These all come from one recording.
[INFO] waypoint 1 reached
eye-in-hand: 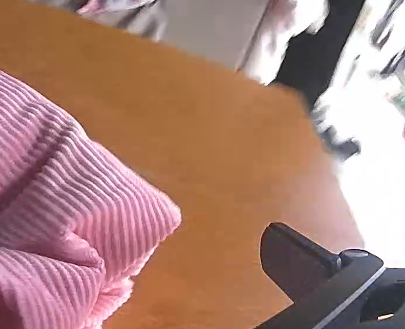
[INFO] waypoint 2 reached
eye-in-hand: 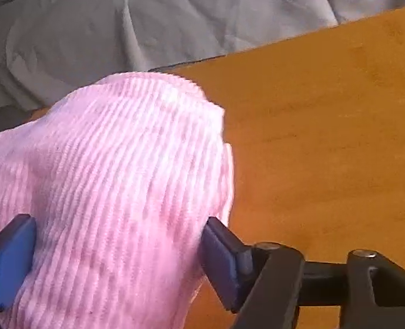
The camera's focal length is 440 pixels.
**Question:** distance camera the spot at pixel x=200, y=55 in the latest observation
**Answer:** 93.8 centimetres

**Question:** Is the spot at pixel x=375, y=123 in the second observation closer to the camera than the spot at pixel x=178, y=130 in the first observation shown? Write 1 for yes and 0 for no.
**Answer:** 1

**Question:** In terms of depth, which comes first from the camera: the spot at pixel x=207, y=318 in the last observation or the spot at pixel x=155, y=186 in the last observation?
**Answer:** the spot at pixel x=155, y=186 in the last observation

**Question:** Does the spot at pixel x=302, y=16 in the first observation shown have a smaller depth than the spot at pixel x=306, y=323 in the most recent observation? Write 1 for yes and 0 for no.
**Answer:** 0

